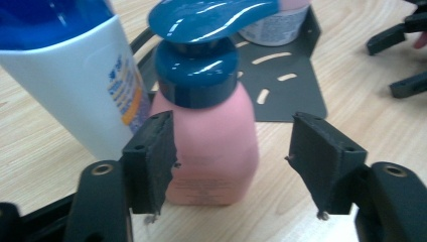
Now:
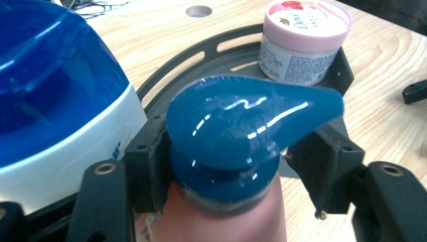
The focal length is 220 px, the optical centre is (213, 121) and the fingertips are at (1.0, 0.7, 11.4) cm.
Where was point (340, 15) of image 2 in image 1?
out of view
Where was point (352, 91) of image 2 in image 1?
[323, 47]
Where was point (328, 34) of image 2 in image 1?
out of view
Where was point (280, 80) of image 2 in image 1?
[256, 40]
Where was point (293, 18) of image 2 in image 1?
out of view
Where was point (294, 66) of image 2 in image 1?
[268, 24]
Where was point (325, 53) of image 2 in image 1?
[295, 11]
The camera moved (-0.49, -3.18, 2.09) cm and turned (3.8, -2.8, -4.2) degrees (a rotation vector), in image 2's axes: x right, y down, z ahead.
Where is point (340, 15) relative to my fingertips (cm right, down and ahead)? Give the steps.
Match in image 1: out of view, so can't triangulate
Estimated depth: about 24.8 cm
Right of the camera: about 14.6 cm
Down from the camera: about -12.1 cm
Offset = (right, down, depth) - fingertips = (14.6, -12.1, 24.8) - (1.0, 0.7, 11.4) = (13.6, -12.8, 13.4) cm
Would the fingertips close on that exact spot? no
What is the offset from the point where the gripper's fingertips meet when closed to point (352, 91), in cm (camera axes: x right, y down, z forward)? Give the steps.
Match in image 1: (323, 47)
Lens distortion: small
With the camera's turn undone = (323, 47) rotated by (-3.8, 2.8, 4.2) degrees = (339, 70)
Shift in y = 70 - 91 = -21 px
Pixels from centre = 70 - 121 = -51 px
Depth = (focal length * move down - pixels from centre * move ahead) / shift = (220 * (-3.18) - (-51) * 2.09) / (-21) = (-699.6 - (-106.59)) / (-21) = -593.01 / (-21) = 28.2 cm
Right of the camera: about 18.1 cm
Down from the camera: about -3.9 cm
Offset = (right, down, depth) - fingertips = (18.1, -3.9, 28.2) - (1.0, 0.7, 11.4) = (17.1, -4.6, 16.8) cm
Would the fingertips close on that exact spot? no
